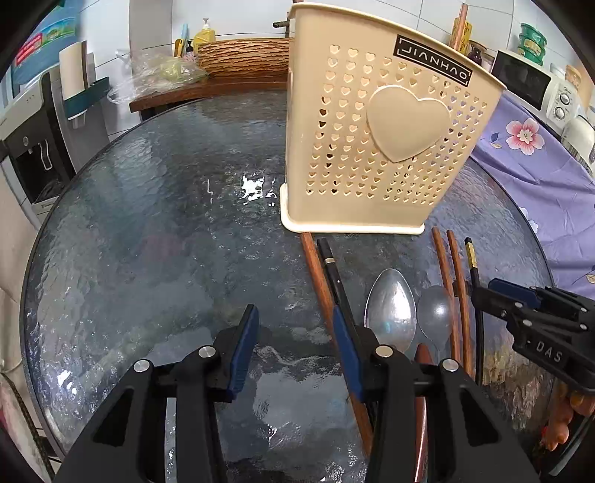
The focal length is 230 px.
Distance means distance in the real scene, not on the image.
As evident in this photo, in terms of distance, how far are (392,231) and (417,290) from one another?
56 mm

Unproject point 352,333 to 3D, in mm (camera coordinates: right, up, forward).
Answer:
(23, -35, 89)

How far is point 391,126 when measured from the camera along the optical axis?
109mm

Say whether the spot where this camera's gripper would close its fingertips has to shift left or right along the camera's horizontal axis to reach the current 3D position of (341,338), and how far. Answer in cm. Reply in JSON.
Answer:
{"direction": "right", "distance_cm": 2.0}

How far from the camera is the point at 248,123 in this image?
31.4cm

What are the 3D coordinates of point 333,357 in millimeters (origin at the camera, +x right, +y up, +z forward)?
(21, -64, 125)

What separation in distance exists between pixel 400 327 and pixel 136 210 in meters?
0.245

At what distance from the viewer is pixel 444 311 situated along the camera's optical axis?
131 mm

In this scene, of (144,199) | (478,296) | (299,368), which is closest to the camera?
(299,368)

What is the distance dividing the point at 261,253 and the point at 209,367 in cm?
10.5

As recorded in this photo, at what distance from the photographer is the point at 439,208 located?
8.94 inches

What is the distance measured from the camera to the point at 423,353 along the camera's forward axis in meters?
0.116

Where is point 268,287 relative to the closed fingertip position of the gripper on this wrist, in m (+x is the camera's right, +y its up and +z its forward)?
(-0.019, 0.010, 0.019)

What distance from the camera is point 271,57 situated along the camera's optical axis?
0.501 meters

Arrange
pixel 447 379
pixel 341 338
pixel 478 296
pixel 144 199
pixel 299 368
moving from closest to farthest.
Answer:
pixel 447 379 < pixel 341 338 < pixel 299 368 < pixel 478 296 < pixel 144 199

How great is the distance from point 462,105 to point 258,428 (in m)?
0.222

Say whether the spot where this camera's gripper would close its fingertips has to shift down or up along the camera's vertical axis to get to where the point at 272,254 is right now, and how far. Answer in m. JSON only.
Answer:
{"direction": "up", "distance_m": 0.031}

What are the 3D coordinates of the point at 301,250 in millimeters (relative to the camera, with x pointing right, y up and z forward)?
(3, -1, 171)

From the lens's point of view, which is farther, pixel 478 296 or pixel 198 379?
pixel 478 296

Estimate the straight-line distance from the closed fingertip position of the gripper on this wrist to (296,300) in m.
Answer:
0.016

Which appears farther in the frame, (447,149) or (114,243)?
(114,243)

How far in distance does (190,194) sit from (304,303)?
151 mm

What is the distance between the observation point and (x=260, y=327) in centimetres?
13.2

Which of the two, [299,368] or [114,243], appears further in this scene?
[114,243]

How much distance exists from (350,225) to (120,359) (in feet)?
0.656

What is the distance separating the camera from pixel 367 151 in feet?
0.411

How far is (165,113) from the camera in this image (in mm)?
355
